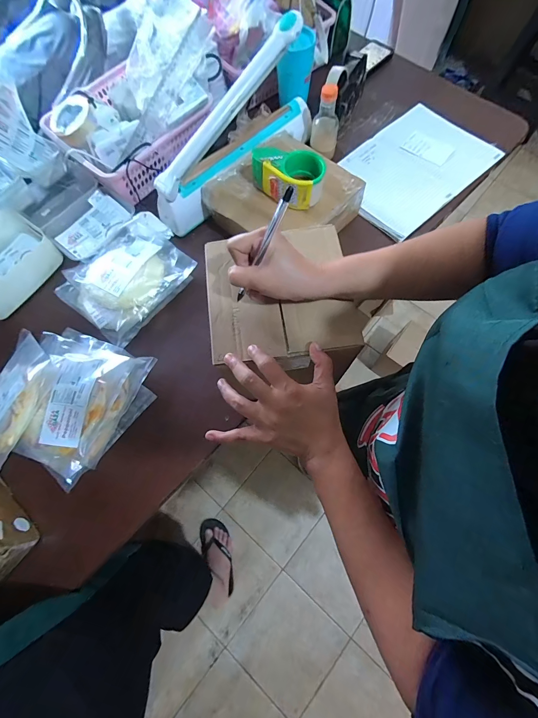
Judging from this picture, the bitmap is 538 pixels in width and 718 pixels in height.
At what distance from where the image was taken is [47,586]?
47.3 centimetres

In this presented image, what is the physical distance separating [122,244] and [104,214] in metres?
0.096

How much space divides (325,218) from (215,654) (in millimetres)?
1358

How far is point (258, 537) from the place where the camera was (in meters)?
1.134

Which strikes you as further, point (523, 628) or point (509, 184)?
point (509, 184)

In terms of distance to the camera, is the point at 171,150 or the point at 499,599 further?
the point at 171,150

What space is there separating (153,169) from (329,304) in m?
0.555

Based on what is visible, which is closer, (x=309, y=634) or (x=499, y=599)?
(x=499, y=599)

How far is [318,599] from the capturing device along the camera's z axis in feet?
3.472

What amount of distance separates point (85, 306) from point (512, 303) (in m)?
0.662

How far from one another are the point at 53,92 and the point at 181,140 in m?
0.416

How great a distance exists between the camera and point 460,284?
0.329m

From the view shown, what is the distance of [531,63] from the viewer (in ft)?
5.066

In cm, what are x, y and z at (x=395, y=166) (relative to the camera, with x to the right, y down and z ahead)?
(29.0, -44.2, 69.6)

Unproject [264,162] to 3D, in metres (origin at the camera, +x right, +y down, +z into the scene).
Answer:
(-0.007, -0.354, 0.546)

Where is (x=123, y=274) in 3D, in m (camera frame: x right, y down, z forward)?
(-0.287, -0.166, 0.596)

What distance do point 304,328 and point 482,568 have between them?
26.0cm

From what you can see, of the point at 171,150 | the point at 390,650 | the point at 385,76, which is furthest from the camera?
the point at 385,76

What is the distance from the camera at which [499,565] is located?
156mm

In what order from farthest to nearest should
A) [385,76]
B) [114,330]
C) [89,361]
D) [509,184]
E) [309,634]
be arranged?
[509,184], [309,634], [385,76], [114,330], [89,361]

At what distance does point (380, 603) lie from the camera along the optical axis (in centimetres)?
25.8

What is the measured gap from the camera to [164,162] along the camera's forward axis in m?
0.672

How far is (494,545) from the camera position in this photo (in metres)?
0.158
